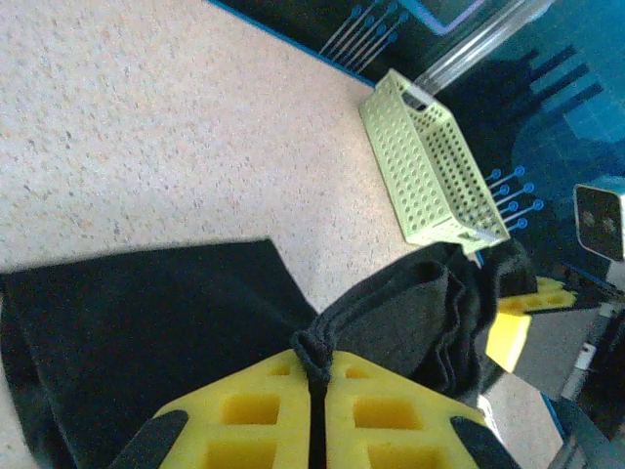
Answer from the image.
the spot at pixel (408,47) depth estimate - 74.2 cm.
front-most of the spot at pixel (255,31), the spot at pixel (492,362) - The spot at pixel (492,362).
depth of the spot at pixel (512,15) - 70.9 cm.
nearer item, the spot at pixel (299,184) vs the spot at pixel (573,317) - The spot at pixel (573,317).
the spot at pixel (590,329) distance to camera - 20.2 cm.
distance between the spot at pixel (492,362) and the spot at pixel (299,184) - 29.6 cm.
